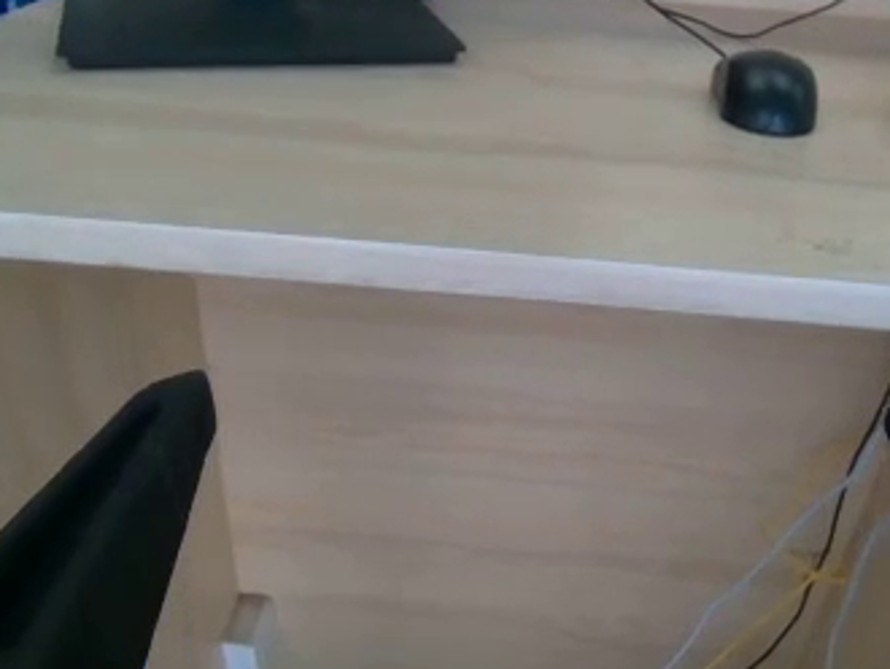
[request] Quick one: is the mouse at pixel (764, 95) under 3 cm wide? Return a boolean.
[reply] false
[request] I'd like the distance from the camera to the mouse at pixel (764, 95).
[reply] It's 45.2 cm away.
